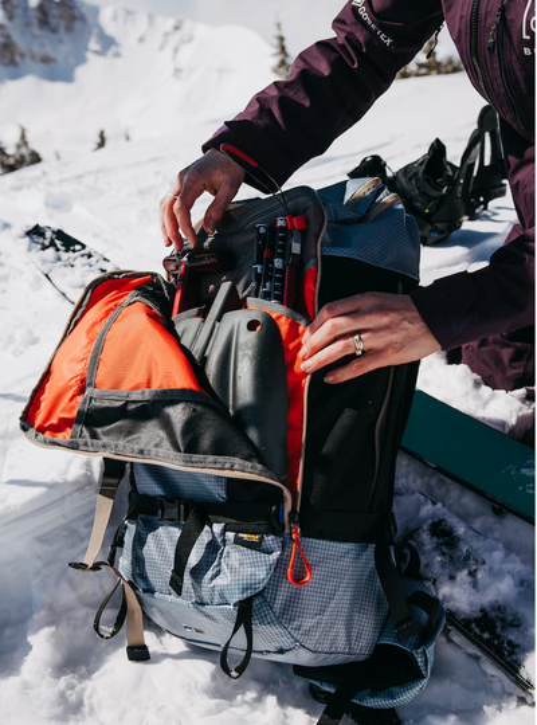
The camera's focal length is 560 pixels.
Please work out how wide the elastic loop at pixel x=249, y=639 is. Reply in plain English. roughly 27 millimeters
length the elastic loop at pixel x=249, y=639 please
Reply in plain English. 97 millimeters.
